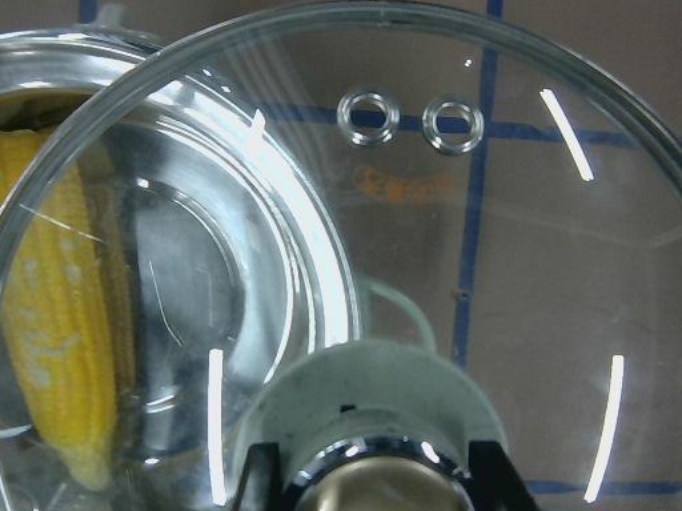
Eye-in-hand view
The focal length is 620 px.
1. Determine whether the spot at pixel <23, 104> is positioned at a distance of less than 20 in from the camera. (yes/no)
yes
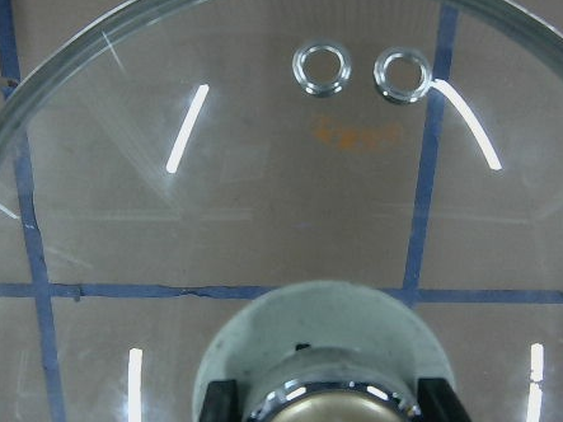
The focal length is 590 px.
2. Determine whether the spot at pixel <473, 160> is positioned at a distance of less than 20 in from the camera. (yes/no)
yes
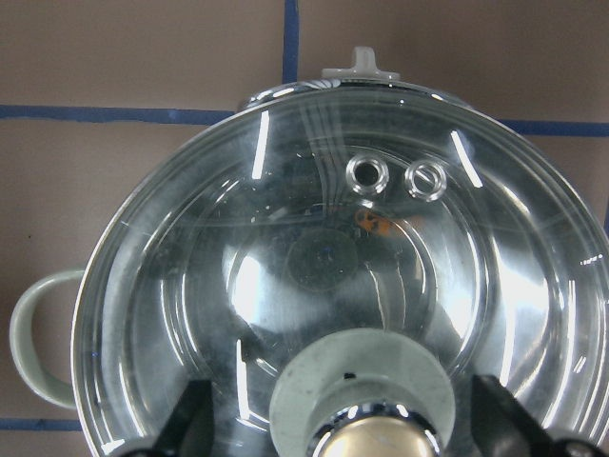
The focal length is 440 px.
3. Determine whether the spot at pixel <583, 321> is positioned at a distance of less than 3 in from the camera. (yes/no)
no
